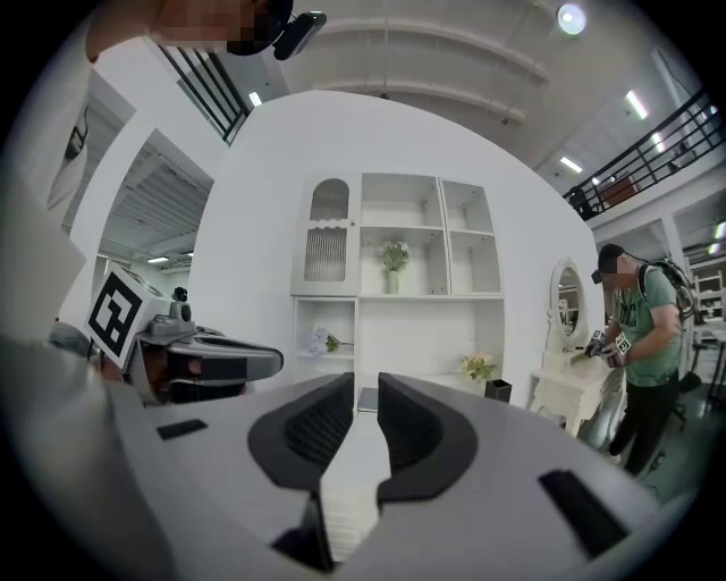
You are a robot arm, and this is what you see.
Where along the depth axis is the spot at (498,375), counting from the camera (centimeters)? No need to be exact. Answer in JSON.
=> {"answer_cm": 67}
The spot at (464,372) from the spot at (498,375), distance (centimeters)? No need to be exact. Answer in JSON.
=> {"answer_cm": 20}
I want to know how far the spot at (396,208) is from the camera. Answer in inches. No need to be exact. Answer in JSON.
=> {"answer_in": 40}
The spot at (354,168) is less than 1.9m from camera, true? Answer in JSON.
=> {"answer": true}
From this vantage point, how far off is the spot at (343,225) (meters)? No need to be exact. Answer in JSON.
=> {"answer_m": 0.75}
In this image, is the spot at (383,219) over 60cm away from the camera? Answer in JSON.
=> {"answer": true}
